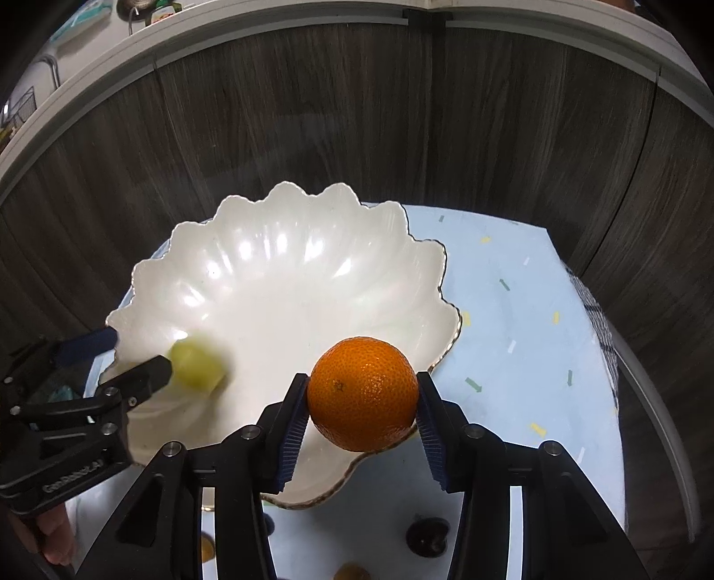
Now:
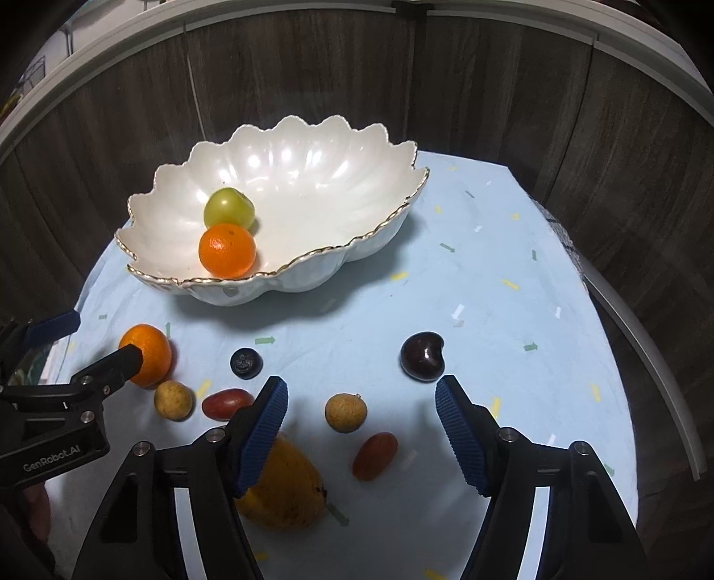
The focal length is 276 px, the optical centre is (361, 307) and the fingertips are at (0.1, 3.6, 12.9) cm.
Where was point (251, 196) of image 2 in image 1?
[246, 299]
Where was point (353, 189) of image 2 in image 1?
[363, 297]
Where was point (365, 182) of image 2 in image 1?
[377, 287]
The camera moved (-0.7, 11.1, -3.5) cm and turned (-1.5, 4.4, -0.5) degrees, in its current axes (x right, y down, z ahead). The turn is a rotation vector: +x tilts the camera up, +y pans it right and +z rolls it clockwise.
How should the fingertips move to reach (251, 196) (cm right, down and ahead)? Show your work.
Same point in image 1: (246, 299)
Lens distortion: too large to triangulate
Depth by eye ≈ 28.3 cm
Right of the camera ≈ -12.6 cm
Down from the camera ≈ -12.8 cm
Offset = (right, down, depth) − fingertips = (-12.6, -12.8, 28.3) − (0.1, 3.6, 12.9) = (-12.7, -16.4, 15.4) cm
Would the fingertips close on that exact spot? no
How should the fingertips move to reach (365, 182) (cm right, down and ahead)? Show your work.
Same point in image 1: (377, 287)
Lens distortion: too large to triangulate
Depth by eye ≈ 27.1 cm
Right of the camera ≈ 0.4 cm
Down from the camera ≈ -13.3 cm
Offset = (right, down, depth) − fingertips = (0.4, -13.3, 27.1) − (0.1, 3.6, 12.9) = (0.3, -16.9, 14.2) cm
Would the fingertips close on that exact spot? no
